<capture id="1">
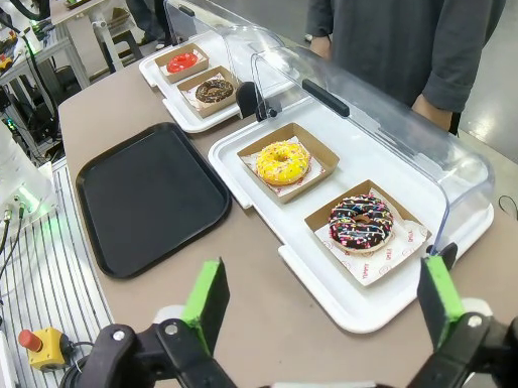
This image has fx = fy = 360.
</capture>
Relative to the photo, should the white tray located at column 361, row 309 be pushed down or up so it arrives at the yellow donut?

up

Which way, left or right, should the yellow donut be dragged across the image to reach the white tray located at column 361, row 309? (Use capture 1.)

right

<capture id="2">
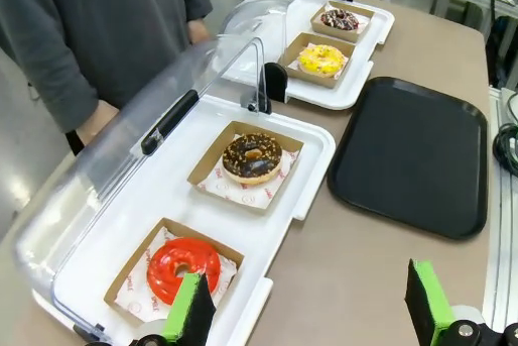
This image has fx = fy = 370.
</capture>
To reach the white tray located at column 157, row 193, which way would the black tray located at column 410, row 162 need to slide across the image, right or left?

left

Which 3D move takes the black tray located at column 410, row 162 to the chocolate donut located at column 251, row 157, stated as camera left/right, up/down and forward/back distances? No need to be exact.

26cm to the left, 1cm up, 4cm back

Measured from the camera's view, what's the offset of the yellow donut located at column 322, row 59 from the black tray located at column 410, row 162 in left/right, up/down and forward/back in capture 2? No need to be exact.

14cm to the left, 21cm up, 13cm forward

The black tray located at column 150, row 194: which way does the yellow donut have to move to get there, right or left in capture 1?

left

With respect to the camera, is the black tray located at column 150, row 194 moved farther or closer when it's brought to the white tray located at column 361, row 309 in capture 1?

closer

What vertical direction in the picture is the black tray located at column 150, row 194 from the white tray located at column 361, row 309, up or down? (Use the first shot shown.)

up

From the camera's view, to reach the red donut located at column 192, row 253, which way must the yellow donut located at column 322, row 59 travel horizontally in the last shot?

left

